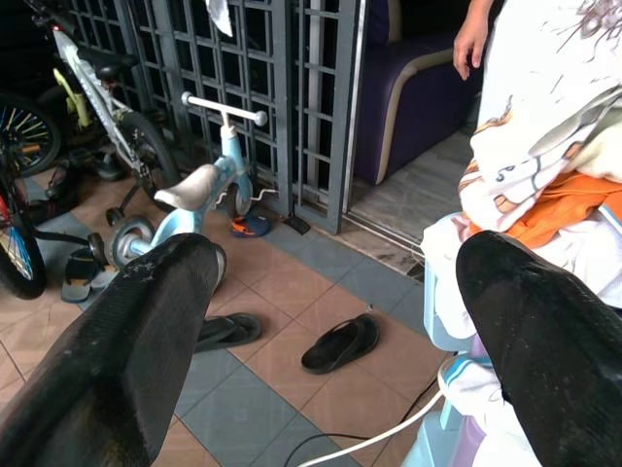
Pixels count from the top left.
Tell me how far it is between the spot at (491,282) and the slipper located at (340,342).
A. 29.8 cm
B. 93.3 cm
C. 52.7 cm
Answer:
B. 93.3 cm
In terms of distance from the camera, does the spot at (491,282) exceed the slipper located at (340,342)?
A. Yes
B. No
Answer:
B. No
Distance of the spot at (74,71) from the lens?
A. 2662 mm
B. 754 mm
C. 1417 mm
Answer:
C. 1417 mm
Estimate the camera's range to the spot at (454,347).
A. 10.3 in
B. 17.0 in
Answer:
B. 17.0 in
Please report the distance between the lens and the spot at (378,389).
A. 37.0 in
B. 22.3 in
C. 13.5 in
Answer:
A. 37.0 in
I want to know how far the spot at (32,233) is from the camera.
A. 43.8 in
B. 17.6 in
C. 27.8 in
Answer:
A. 43.8 in
